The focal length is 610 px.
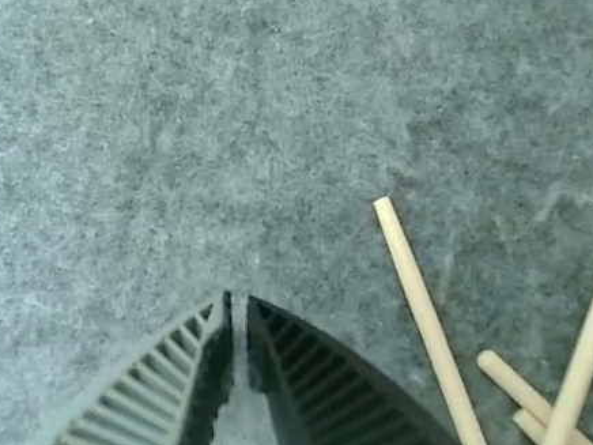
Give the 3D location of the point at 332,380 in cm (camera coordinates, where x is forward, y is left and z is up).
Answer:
(10.5, -0.6, -2.7)

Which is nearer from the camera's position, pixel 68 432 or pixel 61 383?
pixel 68 432

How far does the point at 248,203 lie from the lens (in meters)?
0.166

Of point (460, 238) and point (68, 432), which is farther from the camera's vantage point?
point (460, 238)

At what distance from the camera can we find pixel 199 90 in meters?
0.167

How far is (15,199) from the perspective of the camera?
0.538ft

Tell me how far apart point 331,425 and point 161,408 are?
2.6cm

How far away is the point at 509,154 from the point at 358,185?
1.67 inches

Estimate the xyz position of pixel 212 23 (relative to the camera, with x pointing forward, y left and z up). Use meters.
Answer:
(0.168, 0.023, 0.055)

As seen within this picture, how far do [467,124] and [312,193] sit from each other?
4.7 centimetres

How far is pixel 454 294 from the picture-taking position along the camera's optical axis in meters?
0.167

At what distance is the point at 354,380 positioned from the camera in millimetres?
104

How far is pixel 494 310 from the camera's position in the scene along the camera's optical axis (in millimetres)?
167

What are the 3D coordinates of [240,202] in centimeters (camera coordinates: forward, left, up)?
(16.6, 1.5, 0.6)

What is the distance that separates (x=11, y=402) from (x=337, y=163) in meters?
0.107

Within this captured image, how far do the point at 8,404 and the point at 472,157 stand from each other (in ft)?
0.461

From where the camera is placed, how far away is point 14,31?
0.167 m

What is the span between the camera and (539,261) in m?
0.168

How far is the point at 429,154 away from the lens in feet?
0.554

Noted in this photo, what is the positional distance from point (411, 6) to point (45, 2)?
0.332 ft

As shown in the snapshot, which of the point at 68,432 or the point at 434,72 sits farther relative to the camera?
the point at 434,72
